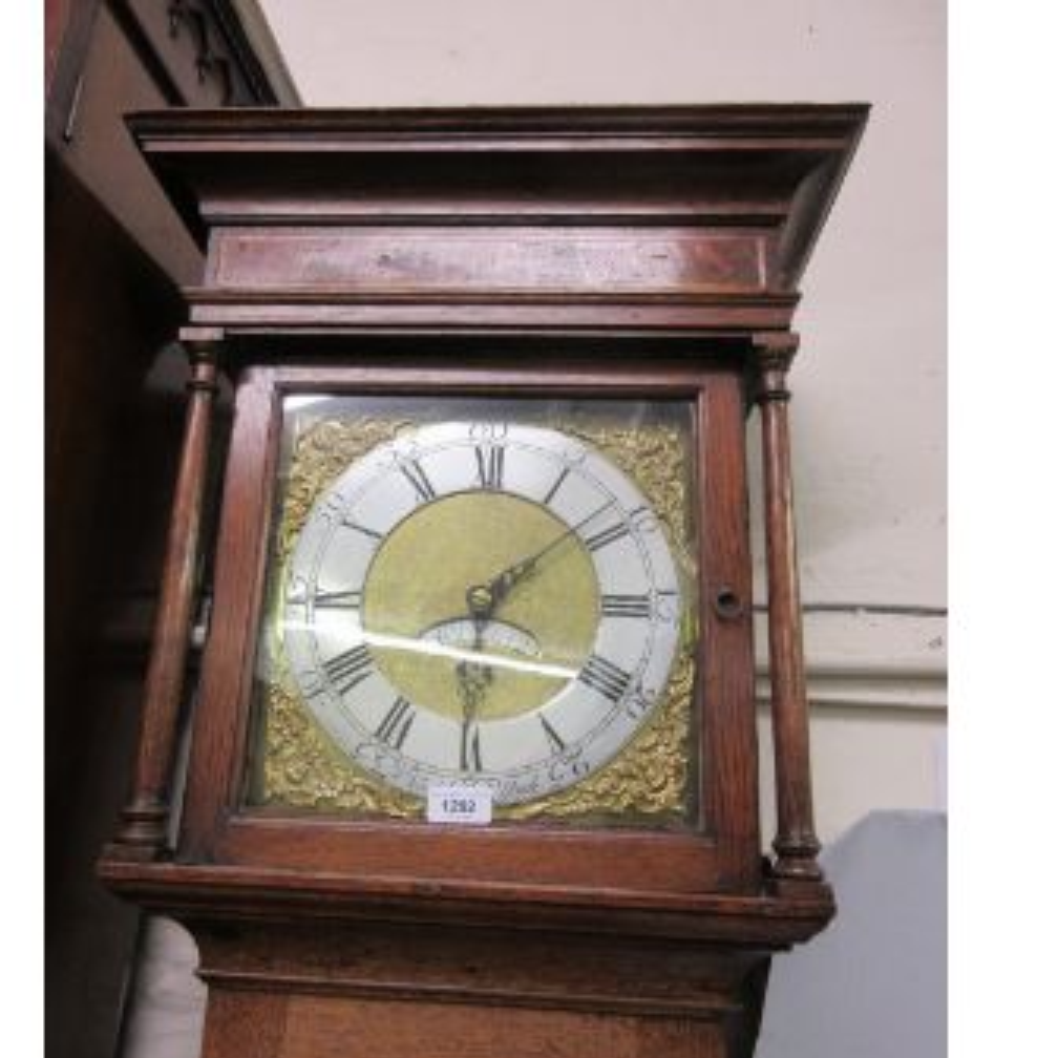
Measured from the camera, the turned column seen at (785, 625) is 34.3 inches away.
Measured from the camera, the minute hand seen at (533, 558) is 36.4 inches away.
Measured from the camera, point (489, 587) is 36.3 inches away.
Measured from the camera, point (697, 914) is 32.1 inches away.
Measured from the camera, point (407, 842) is 34.4 inches away.
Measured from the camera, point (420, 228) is 37.7 inches away.
